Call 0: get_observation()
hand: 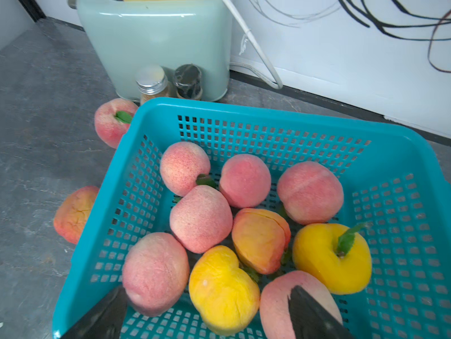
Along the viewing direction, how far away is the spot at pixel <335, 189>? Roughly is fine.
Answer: It's 25cm away.
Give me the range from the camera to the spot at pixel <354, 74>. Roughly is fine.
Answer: Roughly 39cm.
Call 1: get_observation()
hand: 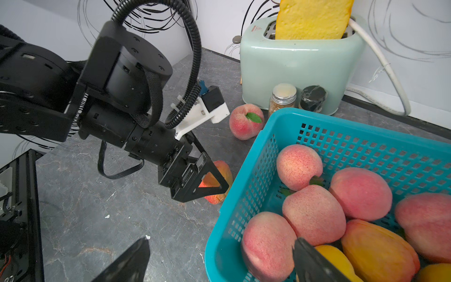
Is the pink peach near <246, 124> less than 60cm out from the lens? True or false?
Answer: true
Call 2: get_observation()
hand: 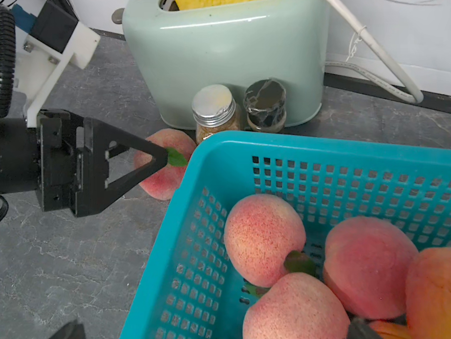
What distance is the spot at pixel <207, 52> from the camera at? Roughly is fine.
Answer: Looks like 28cm.
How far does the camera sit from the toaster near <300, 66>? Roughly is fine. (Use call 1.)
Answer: About 29cm.
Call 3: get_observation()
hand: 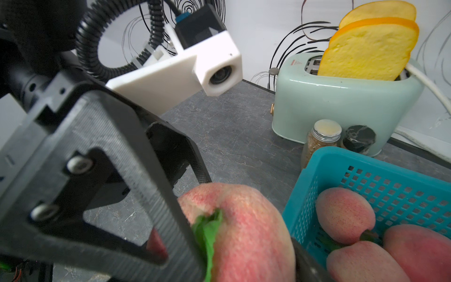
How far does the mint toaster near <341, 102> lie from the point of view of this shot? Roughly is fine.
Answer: Maybe 28cm.
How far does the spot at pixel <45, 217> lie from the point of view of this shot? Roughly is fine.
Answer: That's 6cm.
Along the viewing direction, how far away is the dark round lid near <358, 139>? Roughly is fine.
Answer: It's roughly 26cm from the lens.
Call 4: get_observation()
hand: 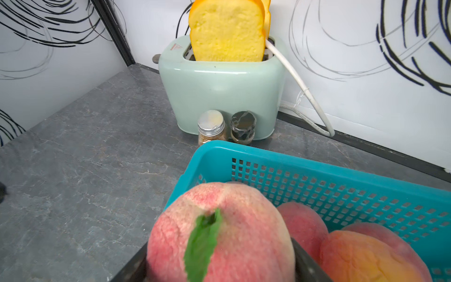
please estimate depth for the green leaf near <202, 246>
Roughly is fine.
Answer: Approximately 7cm.
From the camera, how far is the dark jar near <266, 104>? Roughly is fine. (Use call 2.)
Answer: Estimated at 26cm.
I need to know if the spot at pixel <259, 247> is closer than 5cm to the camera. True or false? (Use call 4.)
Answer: false
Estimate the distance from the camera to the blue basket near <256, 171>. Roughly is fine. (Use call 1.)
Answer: Maybe 24cm.
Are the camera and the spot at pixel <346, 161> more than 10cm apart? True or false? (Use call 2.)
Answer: true
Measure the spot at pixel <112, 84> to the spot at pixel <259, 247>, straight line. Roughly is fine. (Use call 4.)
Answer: Best guess: 66cm.
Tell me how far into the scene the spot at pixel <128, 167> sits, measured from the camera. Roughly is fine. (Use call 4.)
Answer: It's roughly 35cm from the lens.
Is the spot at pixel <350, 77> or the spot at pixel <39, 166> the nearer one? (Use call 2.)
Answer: Going with the spot at pixel <39, 166>.
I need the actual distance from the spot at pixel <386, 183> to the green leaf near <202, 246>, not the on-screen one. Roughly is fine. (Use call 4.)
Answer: Looks like 22cm.
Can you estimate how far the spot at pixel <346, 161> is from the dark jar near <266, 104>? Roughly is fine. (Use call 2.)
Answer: roughly 9cm
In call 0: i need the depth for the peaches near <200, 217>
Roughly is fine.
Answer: It's about 22cm away.
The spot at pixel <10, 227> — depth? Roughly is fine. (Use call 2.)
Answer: About 39cm.
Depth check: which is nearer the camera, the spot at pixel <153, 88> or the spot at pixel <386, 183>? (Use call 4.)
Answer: The spot at pixel <386, 183>, by the look of it.
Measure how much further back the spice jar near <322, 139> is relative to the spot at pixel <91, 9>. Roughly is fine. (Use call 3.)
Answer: Close to 18cm.
